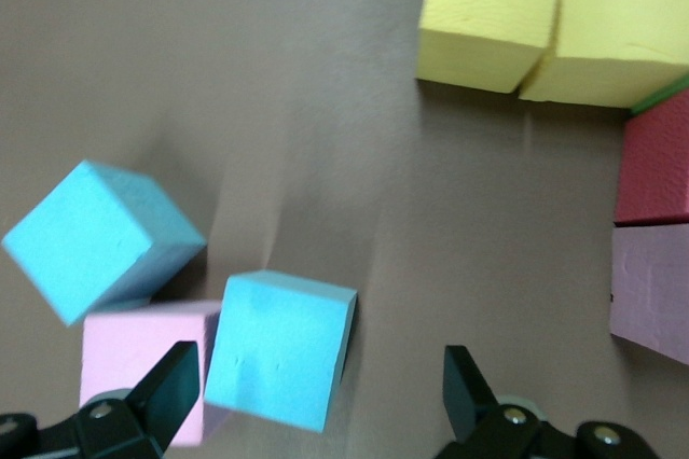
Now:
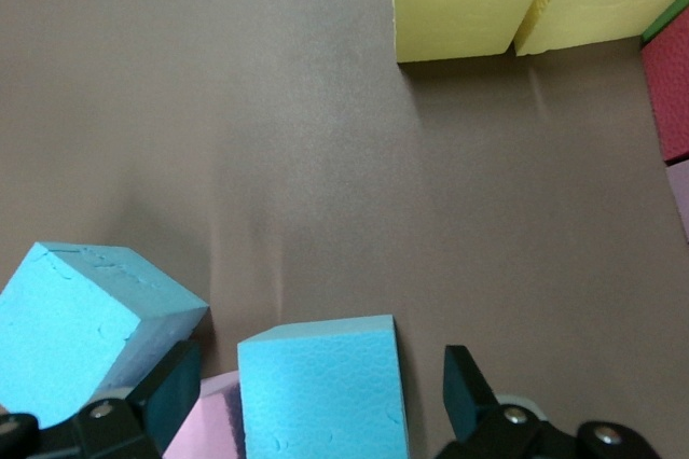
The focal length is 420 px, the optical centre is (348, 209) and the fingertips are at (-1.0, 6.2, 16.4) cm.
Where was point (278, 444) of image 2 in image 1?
[237, 360]
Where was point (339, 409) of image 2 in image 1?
[290, 349]
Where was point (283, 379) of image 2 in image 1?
[254, 315]
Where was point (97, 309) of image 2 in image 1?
[119, 228]
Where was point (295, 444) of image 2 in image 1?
[249, 364]
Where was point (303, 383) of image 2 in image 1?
[269, 322]
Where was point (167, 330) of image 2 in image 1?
[170, 256]
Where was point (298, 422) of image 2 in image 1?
[255, 350]
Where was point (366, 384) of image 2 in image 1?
[316, 337]
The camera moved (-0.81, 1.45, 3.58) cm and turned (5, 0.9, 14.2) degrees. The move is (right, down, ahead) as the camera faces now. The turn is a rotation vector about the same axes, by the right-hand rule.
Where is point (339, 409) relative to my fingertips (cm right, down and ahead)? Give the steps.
Same point in image 1: (290, 349)
Lens distortion: small
Corrected for the turn = (290, 349) rotated by (-5, -0.9, -14.2) degrees = (323, 402)
Parallax in x = 323 - 339 = -16 px
Pixels from centre = 323 - 348 = -25 px
Depth = (focal length × move right - pixels from centre × move ahead) / parallax = (420 × (-0.81) - (-25) × 3.58) / (-16) = (-340.2 - (-89.5)) / (-16) = -250.7 / (-16) = 15.7 cm
Right of the camera = (x - centre x) × depth / focal length = (339 - 348) × 15.7 / 420 = -0.3 cm
Down from the camera = (y - centre y) × depth / focal length = (409 - 209) × 15.7 / 420 = 7.5 cm
Offset = (right, down, depth) - fingertips = (-0.3, 7.5, 15.7) - (-1.0, 6.2, 16.4) = (0.7, 1.3, -0.7) cm
If I closed now, would that point be between the fingertips? maybe
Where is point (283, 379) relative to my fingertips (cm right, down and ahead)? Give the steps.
Same point in image 1: (254, 315)
Lens distortion: small
Corrected for the turn = (254, 315) rotated by (-5, -0.9, -14.2) degrees = (279, 377)
Parallax in x = 279 - 283 = -4 px, too small to triangulate
Depth ≈ 15.3 cm
Right of the camera = (x - centre x) × depth / focal length = (283 - 348) × 15.3 / 420 = -2.4 cm
Down from the camera = (y - centre y) × depth / focal length = (379 - 209) × 15.3 / 420 = 6.2 cm
Offset = (right, down, depth) - fingertips = (-2.4, 6.2, 15.3) - (-1.0, 6.2, 16.4) = (-1.4, 0.0, -1.1) cm
If I closed now, would that point be between the fingertips? yes
